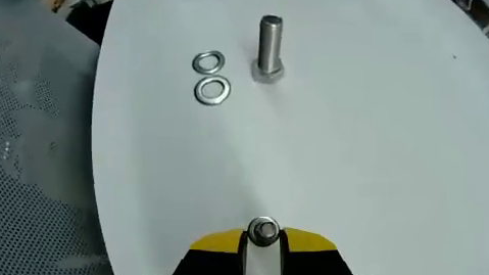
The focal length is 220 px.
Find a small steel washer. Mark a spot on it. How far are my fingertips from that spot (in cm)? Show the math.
Where the fingertips would meet: pixel (273, 222), depth ≈ 12.8 cm
Small steel washer: pixel (203, 99), depth ≈ 19.9 cm
Forward = object depth − fingertip depth = 19.9 − 12.8 = 7.1 cm
Right of the fingertips ≈ -6.0 cm
Down from the fingertips ≈ -8.8 cm
Total distance = √(forward² + right² + down²) = √(7.1² + (-6.0)² + (-8.8)²) = 12.8 cm
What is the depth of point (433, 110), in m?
0.204
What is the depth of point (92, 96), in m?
0.229
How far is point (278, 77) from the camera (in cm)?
20.6
